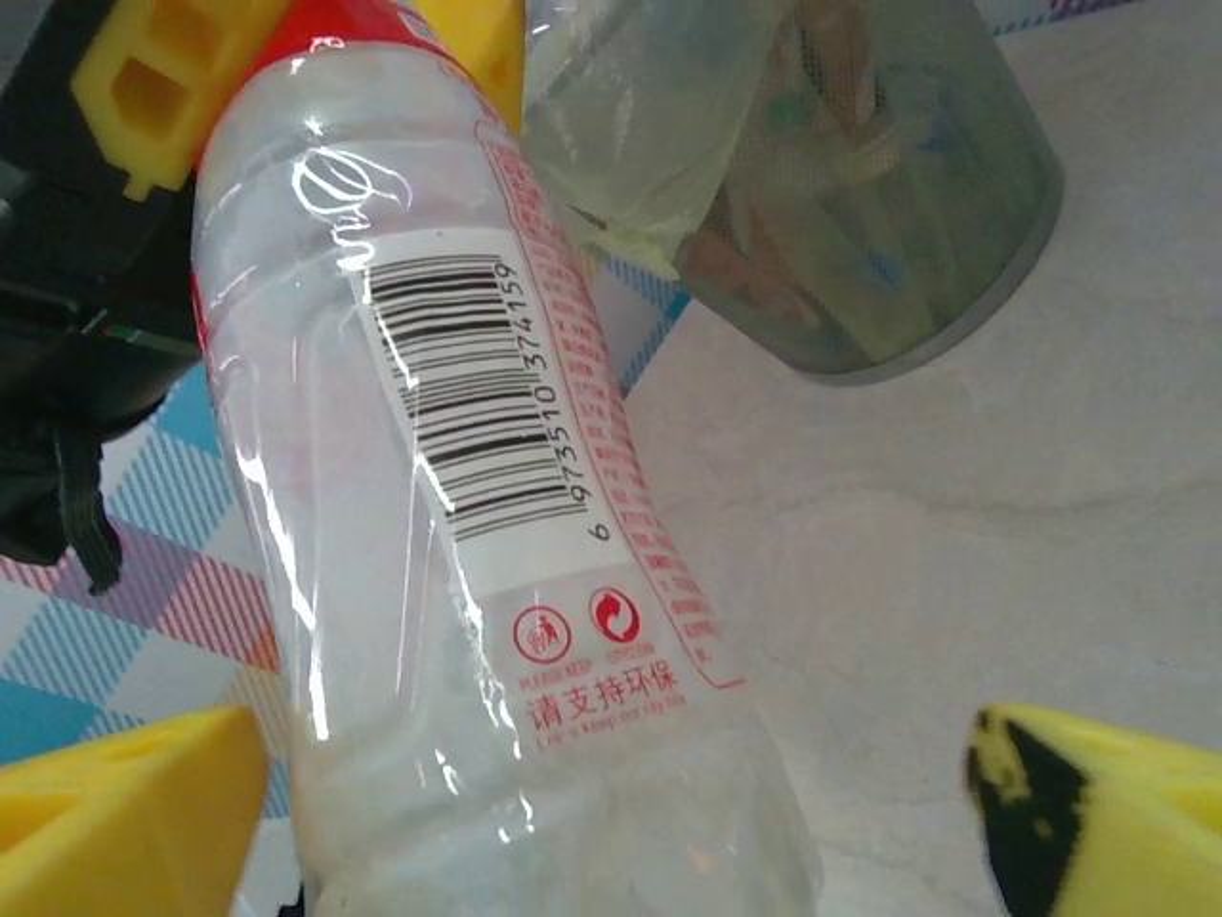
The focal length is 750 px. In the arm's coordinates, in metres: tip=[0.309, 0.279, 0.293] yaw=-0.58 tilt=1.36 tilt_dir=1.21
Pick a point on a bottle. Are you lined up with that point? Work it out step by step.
Bottle: pixel (527, 736)
Spot straight below the gripper: (614, 744)
Offset right in the picture ≈ 0.004 m
Offset up in the picture ≈ -0.006 m
Picture right, in the arm's axes = (cos(yaw), sin(yaw)) = (cos(-0.58), sin(-0.58)) = (0.836, -0.548)
Picture up, in the arm's axes = (-sin(yaw), cos(yaw)) = (0.548, 0.836)
Move = offset right × picture right + offset up × picture up = 0.004 × (0.836, -0.548) + (-0.006) × (0.548, 0.836) = (0.000, -0.007) m
New position = tip + move = (0.309, 0.279) + (0.000, -0.007) = (0.309, 0.272) m
Length of the move = √(0.000² + (-0.007)²) = 0.007 m
Lined up (within 0.02 m)? 0.007 < 0.02, so yes
